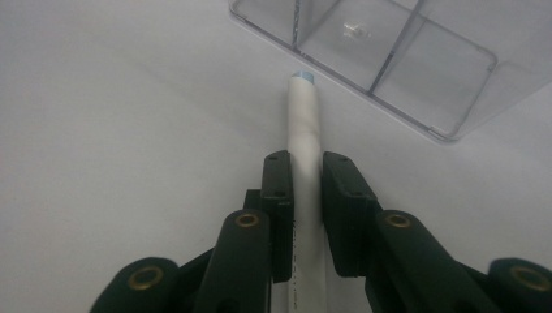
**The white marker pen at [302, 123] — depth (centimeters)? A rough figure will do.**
10 centimeters

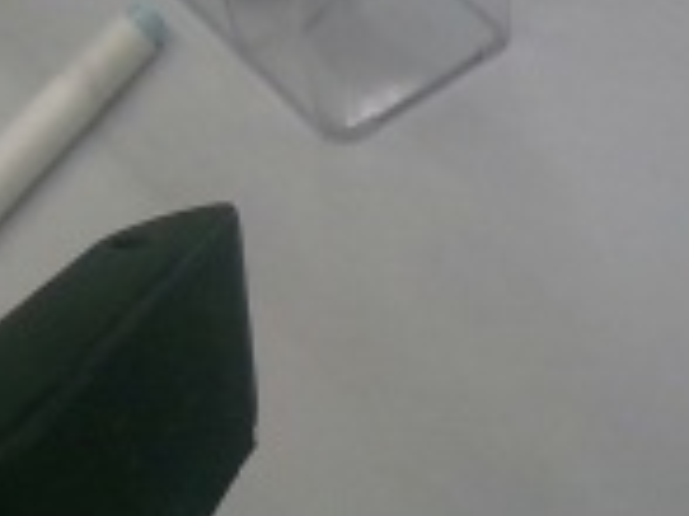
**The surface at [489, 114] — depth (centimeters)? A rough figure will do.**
26 centimeters

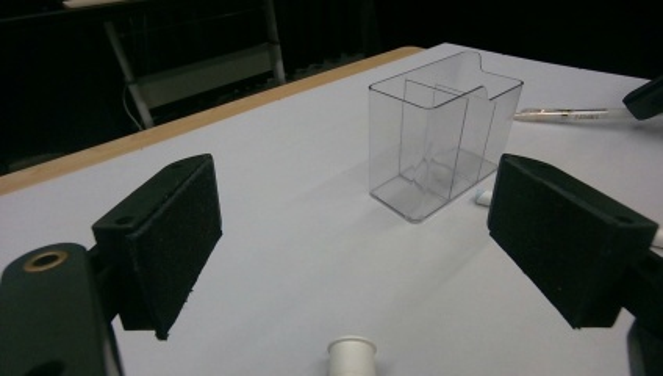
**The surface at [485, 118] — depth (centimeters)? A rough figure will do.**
27 centimeters

